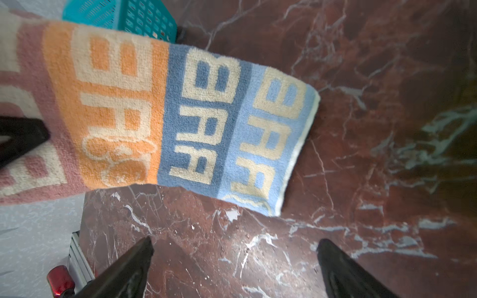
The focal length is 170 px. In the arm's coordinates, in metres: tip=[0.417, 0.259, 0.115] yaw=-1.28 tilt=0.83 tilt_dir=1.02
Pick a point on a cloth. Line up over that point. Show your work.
Cloth: pixel (156, 112)
Where the gripper would land: (287, 210)
Gap right in the picture ≈ -0.064 m
Gap up in the picture ≈ 0.081 m
Picture right, in the arm's axes = (cos(yaw), sin(yaw)) = (cos(-1.28), sin(-1.28)) = (0.287, -0.958)
Picture up, in the arm's axes = (-sin(yaw), cos(yaw)) = (0.958, 0.287)
Move = gap right × picture right + gap up × picture up = -0.064 × (0.287, -0.958) + 0.081 × (0.958, 0.287) = (0.059, 0.085) m
New position = tip + move = (0.417, 0.259) + (0.059, 0.085) = (0.476, 0.344) m
Distance to move = √(0.059² + 0.085²) = 0.103 m
Already lined up (within 0.02 m)? 0.103 ≥ 0.02, so no
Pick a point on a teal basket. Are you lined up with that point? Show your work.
Teal basket: pixel (138, 17)
Where the gripper would land: (287, 210)
Gap right in the picture ≈ -0.170 m
Gap up in the picture ≈ 0.237 m
Picture right, in the arm's axes = (cos(yaw), sin(yaw)) = (cos(-1.28), sin(-1.28)) = (0.287, -0.958)
Picture up, in the arm's axes = (-sin(yaw), cos(yaw)) = (0.958, 0.287)
Move = gap right × picture right + gap up × picture up = -0.170 × (0.287, -0.958) + 0.237 × (0.958, 0.287) = (0.178, 0.231) m
New position = tip + move = (0.417, 0.259) + (0.178, 0.231) = (0.595, 0.490) m
Distance to move = √(0.178² + 0.231²) = 0.292 m
Lined up (within 0.02 m)? 0.292 ≥ 0.02, so no
